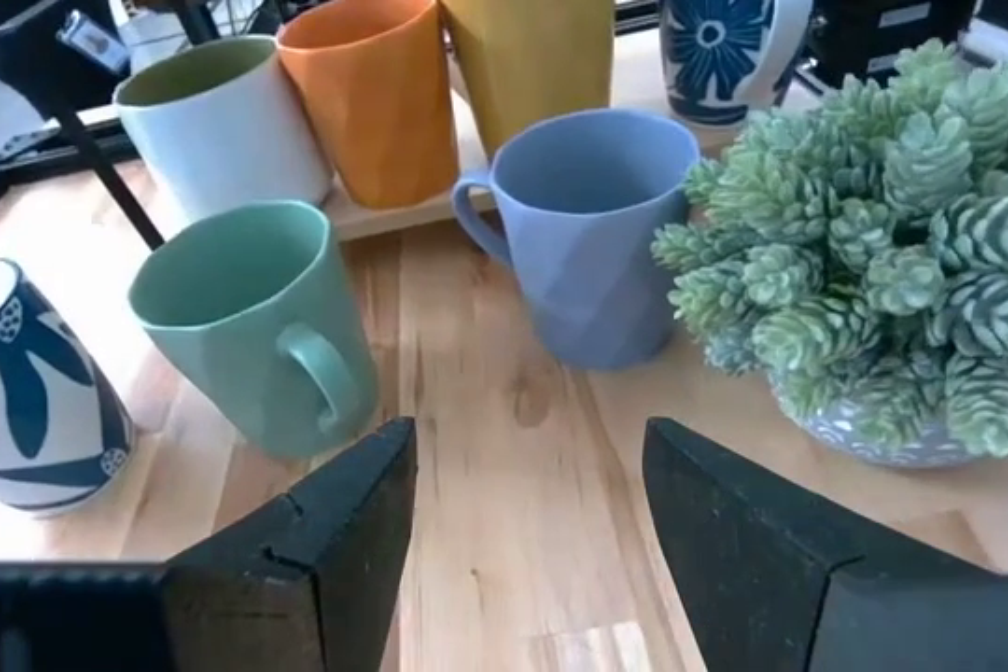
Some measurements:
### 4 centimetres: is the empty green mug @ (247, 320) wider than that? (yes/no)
yes

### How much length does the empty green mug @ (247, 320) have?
12.2 centimetres

